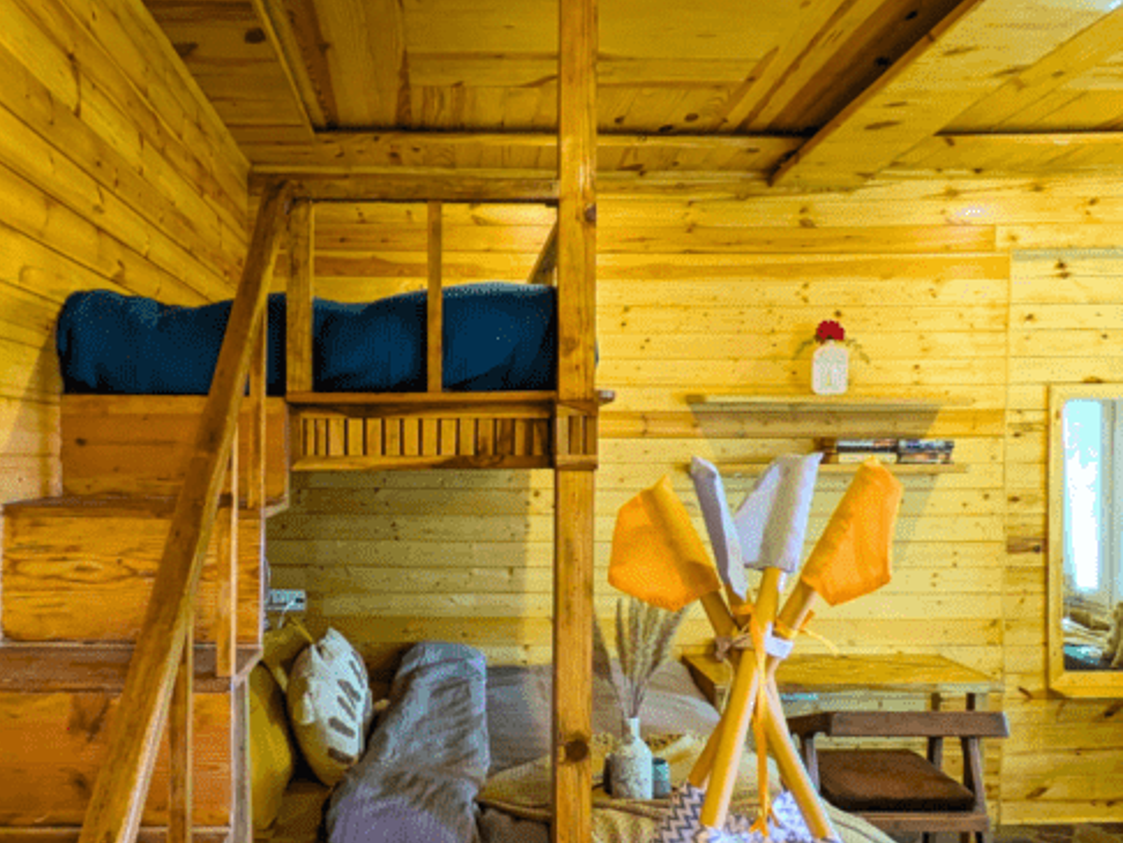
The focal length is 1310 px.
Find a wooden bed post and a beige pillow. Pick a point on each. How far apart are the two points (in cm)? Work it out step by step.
Wooden bed post: pixel (569, 430), depth ≈ 269.3 cm
Beige pillow: pixel (331, 705), depth ≈ 344.4 cm
Offset across the image ≈ 90.3 cm
Depth offset = 344.4 − 269.3 = 75.1 cm
Straight-line distance = √(offset across the image² + depth offset²) = √(90.3² + 75.1²) = 117.4 cm
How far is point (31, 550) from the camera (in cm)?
264.2
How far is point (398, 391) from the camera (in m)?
2.822
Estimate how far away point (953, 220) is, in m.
5.131
